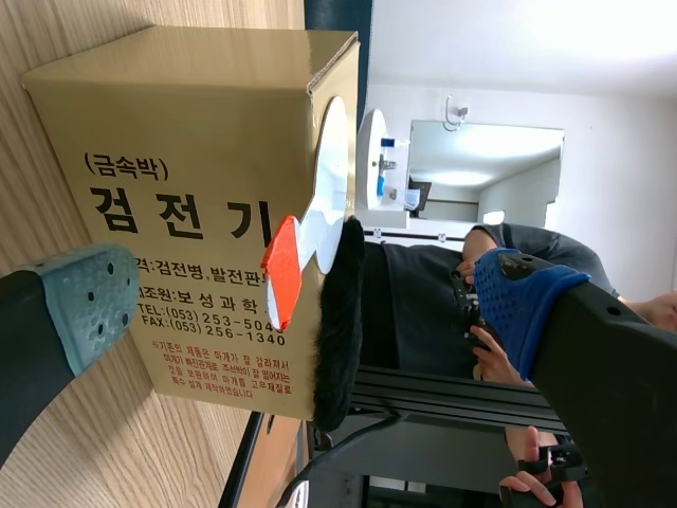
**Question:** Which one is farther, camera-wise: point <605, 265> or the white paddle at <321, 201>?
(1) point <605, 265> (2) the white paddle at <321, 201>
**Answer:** 1

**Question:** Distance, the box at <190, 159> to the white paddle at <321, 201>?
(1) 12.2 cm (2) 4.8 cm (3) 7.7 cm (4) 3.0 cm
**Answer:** 2

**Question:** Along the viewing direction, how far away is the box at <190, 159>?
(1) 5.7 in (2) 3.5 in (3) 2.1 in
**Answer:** 1

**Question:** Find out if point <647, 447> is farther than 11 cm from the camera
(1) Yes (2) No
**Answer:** 2

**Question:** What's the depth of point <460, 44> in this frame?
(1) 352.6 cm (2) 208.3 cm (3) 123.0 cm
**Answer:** 2

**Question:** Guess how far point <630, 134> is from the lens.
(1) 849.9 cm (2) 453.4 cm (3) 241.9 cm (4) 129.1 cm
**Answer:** 3

